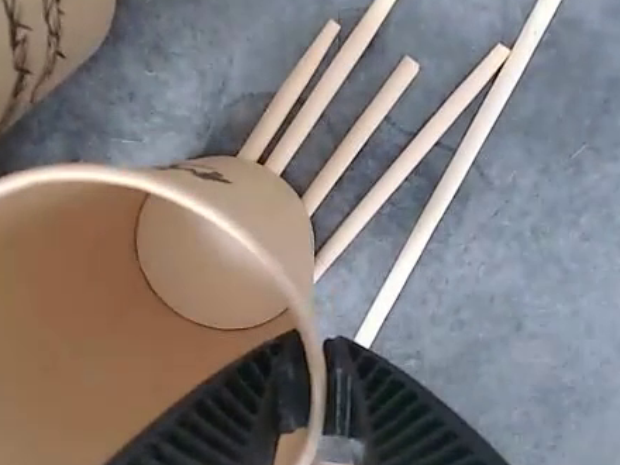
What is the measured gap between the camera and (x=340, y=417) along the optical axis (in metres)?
0.12

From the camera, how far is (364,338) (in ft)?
0.68

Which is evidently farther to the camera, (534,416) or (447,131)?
(534,416)

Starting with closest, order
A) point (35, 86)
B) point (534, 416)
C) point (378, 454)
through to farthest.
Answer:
point (378, 454)
point (35, 86)
point (534, 416)

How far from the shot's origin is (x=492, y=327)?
0.20 m

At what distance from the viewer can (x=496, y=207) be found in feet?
0.63

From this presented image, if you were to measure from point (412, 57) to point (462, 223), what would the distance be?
0.05 metres

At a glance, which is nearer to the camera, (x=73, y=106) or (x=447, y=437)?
(x=447, y=437)

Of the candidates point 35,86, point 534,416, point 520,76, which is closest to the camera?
point 35,86

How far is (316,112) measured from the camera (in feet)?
0.61

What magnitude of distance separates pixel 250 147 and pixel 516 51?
0.08 metres

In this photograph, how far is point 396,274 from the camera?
20.1 centimetres

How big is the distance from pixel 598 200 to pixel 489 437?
8.9 cm

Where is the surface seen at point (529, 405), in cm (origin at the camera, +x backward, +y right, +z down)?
(-21.0, 7.5, 5.9)

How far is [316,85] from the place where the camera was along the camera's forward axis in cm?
18.6

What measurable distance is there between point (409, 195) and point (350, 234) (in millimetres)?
22

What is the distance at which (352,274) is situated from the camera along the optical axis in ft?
0.66

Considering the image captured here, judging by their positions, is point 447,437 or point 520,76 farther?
point 520,76

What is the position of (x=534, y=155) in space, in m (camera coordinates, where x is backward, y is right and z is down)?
(-0.187, 0.068, -0.023)

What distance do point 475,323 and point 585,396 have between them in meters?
0.05

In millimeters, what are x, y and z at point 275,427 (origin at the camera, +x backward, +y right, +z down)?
(-113, -6, 35)

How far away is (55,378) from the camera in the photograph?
0.15m

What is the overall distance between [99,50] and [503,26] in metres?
0.12
